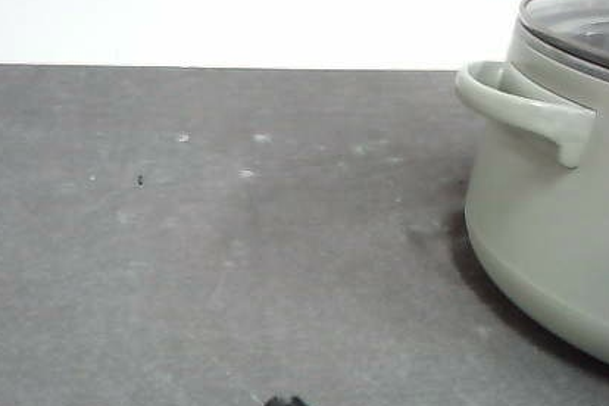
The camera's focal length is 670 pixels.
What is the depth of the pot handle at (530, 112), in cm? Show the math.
Actual size: about 6.2 cm
Endpoints: (457, 73), (586, 142)
Size in the image = sqrt((586 - 457)^2 + (142 - 73)^2) = 146 px
Depth = focal length * actual size / size in the image = 670 * 6.2 / 146 = 28.5 cm
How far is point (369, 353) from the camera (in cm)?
32.7
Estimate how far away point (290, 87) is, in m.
0.674
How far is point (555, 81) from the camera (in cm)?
28.5
